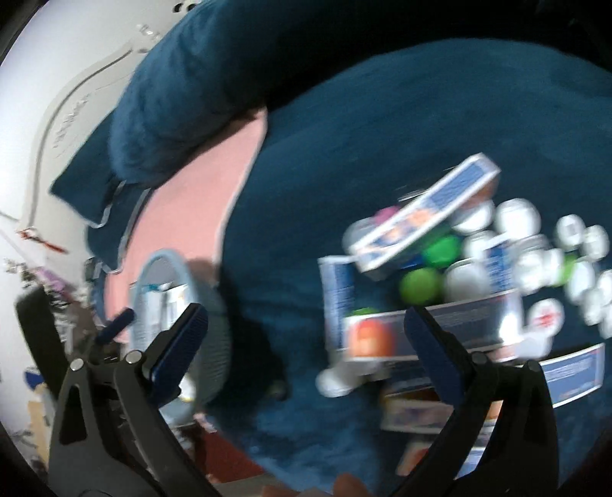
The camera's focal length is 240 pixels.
[request] I'd like to know the distance between pixel column 384, row 161 and the blue-and-white box seen at column 425, row 214.
1: 12.3 centimetres
2: 6.9 centimetres
[reply] 1
[request] I'd like to know the distance between the orange circle seen at column 371, row 338 and pixel column 171, row 309.
1: 47.7 centimetres
2: 31.1 centimetres
[reply] 2
[request] I'd like to know the distance between pixel column 105, row 263 and pixel column 266, row 213.
1: 105.3 centimetres
2: 162.3 centimetres
3: 68.4 centimetres
[reply] 3
